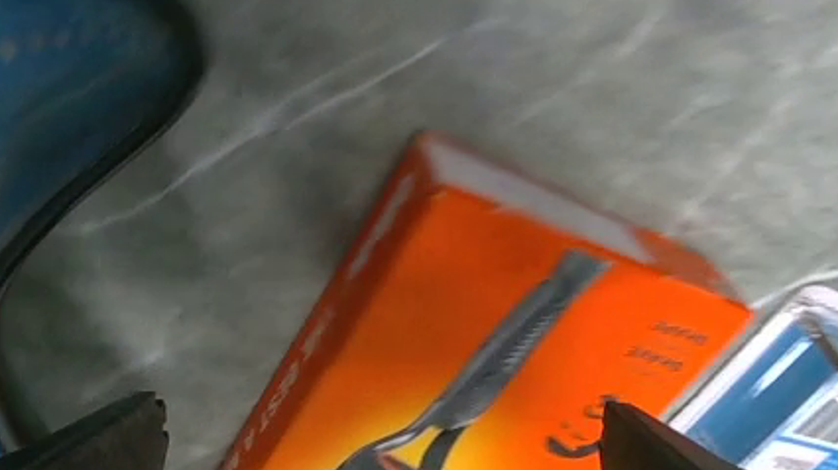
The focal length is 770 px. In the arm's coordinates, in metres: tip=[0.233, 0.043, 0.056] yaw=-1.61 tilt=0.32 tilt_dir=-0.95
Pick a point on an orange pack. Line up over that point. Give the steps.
Orange pack: pixel (412, 451)
Where the gripper would land: (355, 326)
Error right in the image ≈ 0.014 m
Error up in the image ≈ -0.046 m
Image right, in the arm's axes = (cos(yaw), sin(yaw)) = (cos(-1.61), sin(-1.61)) = (-0.039, -0.999)
Image up, in the arm's axes = (-sin(yaw), cos(yaw)) = (0.999, -0.039)
Move = error right * image right + error up * image up = 0.014 * (-0.039, -0.999) + (-0.046) * (0.999, -0.039) = (-0.046, -0.012) m
Target = tip + move = (0.233, 0.043) + (-0.046, -0.012) = (0.187, 0.031) m
Length of the move = sqrt((-0.046)^2 + (-0.012)^2) = 0.048 m
Already lined up (within 0.02 m)? 0.048 >= 0.02, so no
